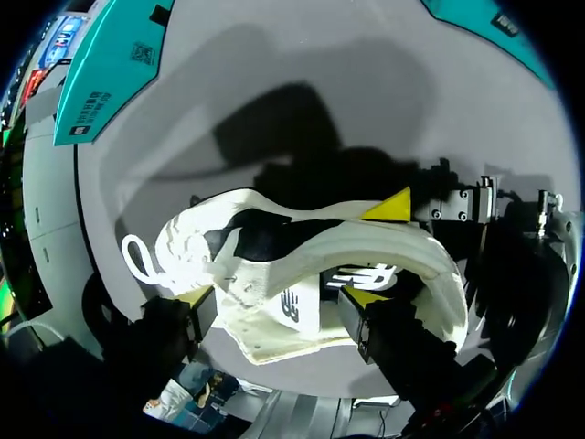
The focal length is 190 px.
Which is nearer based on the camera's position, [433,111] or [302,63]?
[433,111]

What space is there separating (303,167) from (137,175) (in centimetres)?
27.7

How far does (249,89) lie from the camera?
166 mm

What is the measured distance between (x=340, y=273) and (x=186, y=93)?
268 mm

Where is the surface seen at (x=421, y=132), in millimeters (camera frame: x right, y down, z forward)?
(124, -77, 129)

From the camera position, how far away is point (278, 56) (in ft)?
0.485

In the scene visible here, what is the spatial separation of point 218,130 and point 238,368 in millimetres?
424

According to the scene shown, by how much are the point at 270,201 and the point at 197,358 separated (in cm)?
45.7

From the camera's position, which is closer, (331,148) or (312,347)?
(312,347)

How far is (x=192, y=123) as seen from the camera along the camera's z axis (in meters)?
0.195

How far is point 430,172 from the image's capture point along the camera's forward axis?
0.136 meters

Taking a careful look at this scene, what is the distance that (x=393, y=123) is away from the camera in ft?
0.448

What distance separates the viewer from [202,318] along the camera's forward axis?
0.086m

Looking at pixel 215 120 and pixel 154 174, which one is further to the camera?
pixel 154 174

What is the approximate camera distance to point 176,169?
21.9 centimetres

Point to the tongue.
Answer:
[285, 312]

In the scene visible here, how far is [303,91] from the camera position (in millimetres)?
153

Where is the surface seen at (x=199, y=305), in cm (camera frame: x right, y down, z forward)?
(-4.2, 4.4, 8.3)
